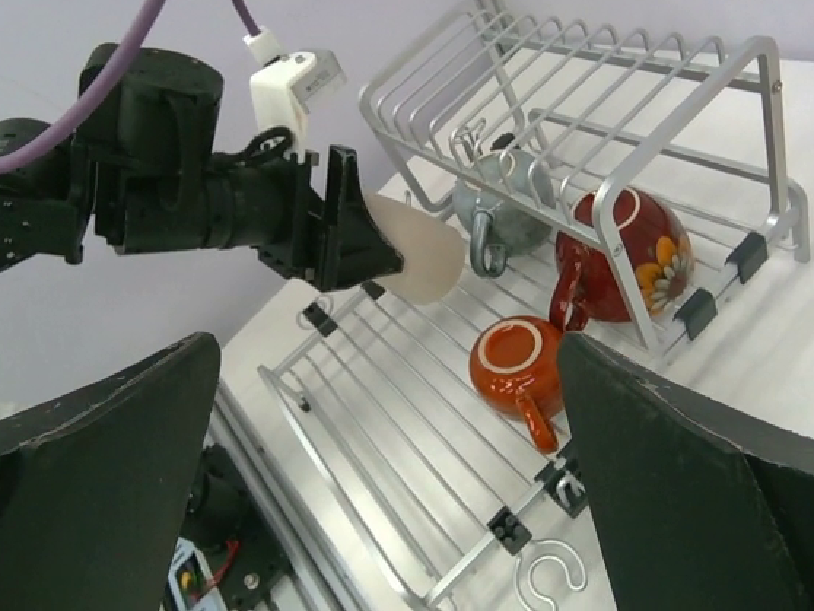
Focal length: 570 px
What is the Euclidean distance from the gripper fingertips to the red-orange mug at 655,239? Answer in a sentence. The red-orange mug at 655,239 is 35.2 cm away.
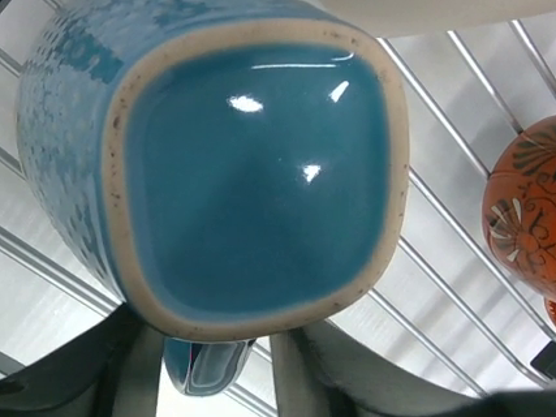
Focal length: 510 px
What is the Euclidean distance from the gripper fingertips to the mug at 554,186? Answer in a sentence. The mug at 554,186 is 13.5 cm away.
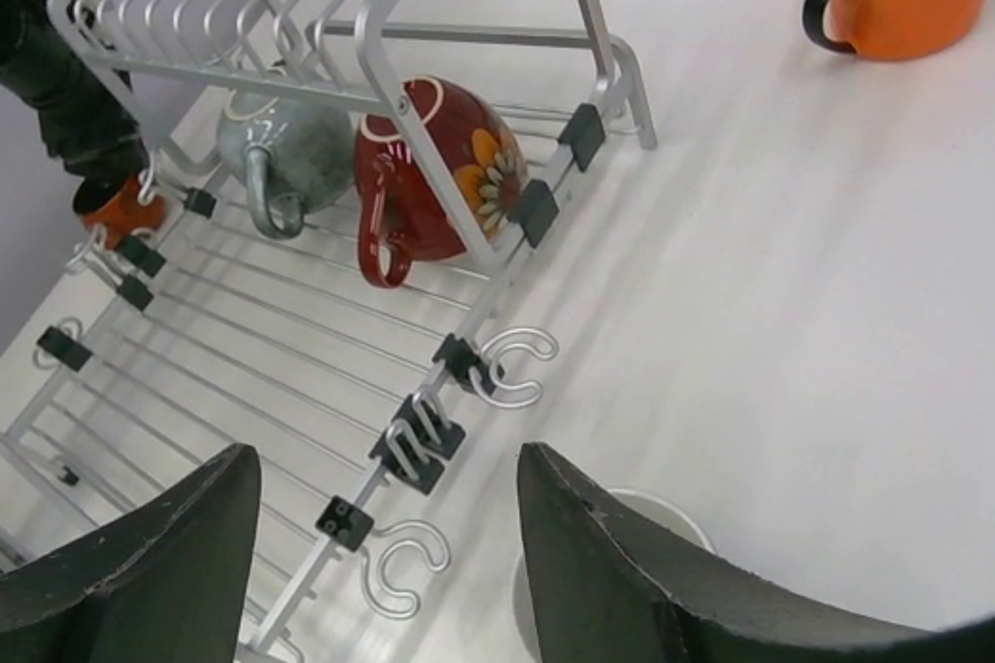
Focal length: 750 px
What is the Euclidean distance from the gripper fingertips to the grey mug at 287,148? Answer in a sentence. The grey mug at 287,148 is 40.2 cm away.
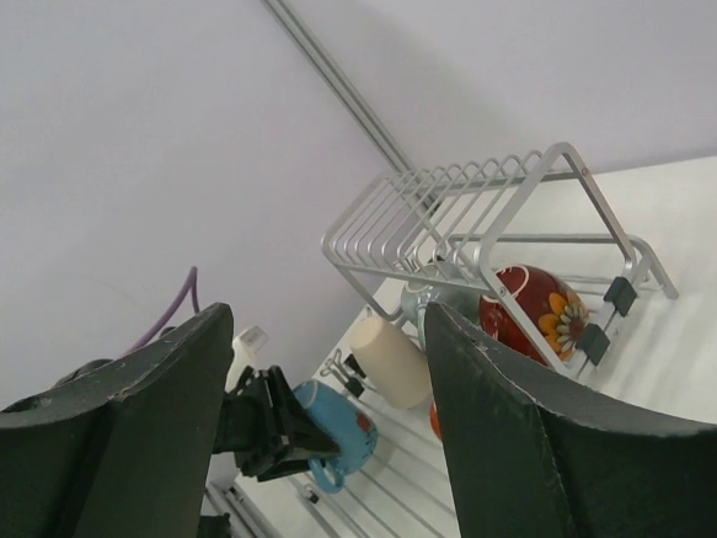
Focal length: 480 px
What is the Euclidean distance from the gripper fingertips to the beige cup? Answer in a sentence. The beige cup is 43.8 cm away.
